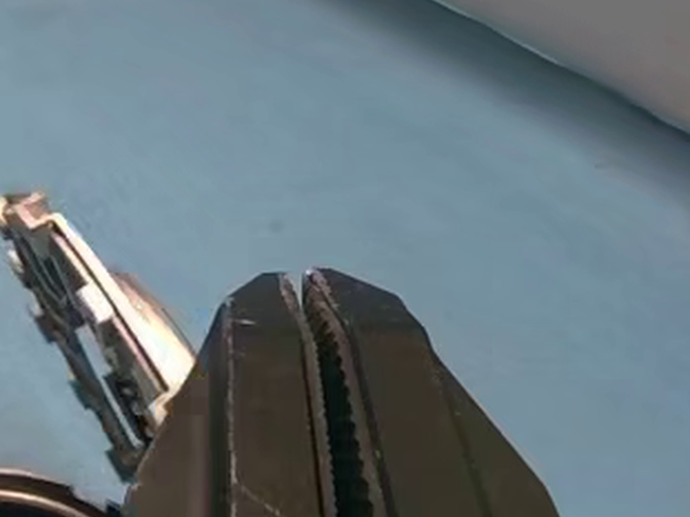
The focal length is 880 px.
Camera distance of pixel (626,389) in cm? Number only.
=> 31.5
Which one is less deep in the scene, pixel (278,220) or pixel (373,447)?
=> pixel (373,447)
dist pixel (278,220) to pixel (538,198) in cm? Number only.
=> 13.1
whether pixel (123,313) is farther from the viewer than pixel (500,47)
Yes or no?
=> no
